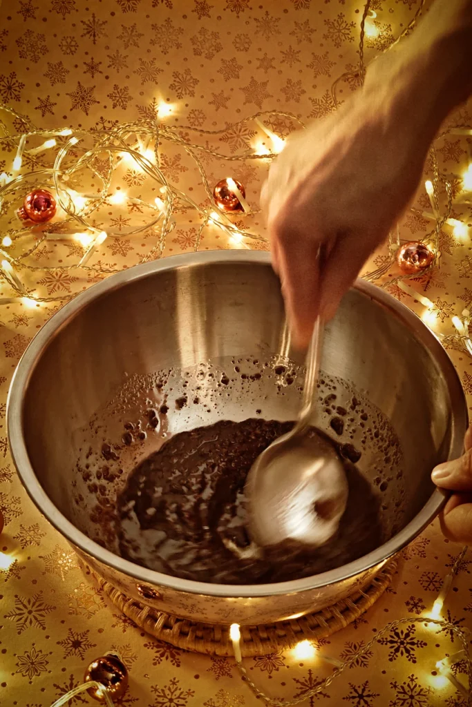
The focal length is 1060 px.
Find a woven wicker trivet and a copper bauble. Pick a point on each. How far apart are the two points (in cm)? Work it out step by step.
Woven wicker trivet: pixel (251, 634), depth ≈ 57.3 cm
Copper bauble: pixel (108, 676), depth ≈ 54.8 cm
Difference across the image ≈ 7.6 cm
Depth difference = 57.3 − 54.8 = 2.5 cm
Total distance = √(difference across the image² + depth difference²) = √(7.6² + 2.5²) = 8.0 cm
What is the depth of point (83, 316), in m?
0.643
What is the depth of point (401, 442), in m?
0.644
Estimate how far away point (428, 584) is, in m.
0.607
